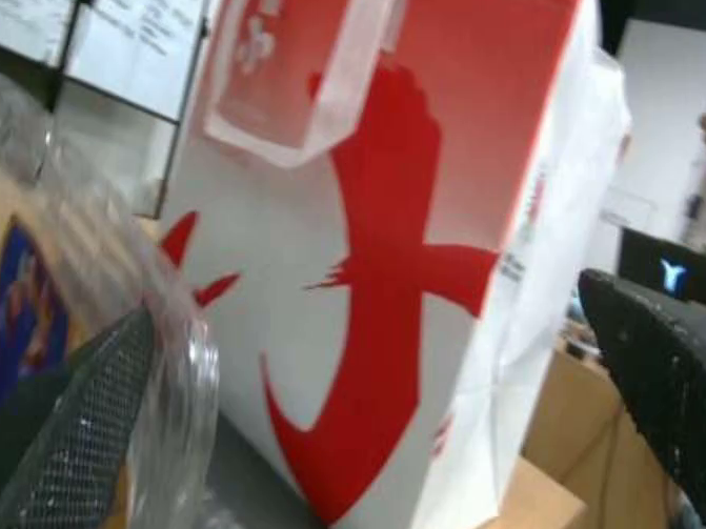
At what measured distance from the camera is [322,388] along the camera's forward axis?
0.32 m

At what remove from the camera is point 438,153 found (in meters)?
0.28

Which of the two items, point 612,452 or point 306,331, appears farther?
point 612,452

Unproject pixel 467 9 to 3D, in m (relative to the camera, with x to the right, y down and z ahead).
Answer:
(0.061, -0.102, 0.275)

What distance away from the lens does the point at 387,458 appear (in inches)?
11.61

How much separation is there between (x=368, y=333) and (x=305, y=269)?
0.05 meters

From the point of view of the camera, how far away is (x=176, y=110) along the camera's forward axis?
2.71 metres

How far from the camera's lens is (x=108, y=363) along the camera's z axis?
0.312ft

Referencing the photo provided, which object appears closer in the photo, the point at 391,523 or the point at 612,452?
the point at 391,523

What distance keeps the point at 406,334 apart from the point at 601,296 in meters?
0.18

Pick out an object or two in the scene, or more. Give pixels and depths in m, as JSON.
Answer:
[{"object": "takeout bag", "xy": [404, 224], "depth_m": 0.292}]

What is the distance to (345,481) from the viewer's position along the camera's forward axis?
1.010ft

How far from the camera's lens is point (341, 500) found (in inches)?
12.17

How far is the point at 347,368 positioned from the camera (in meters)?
0.31

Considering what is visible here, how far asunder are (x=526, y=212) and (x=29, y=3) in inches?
94.83

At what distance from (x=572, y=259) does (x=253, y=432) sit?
0.25m

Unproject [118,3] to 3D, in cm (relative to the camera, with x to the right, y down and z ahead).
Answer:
(-110.5, -92.2, 232.4)
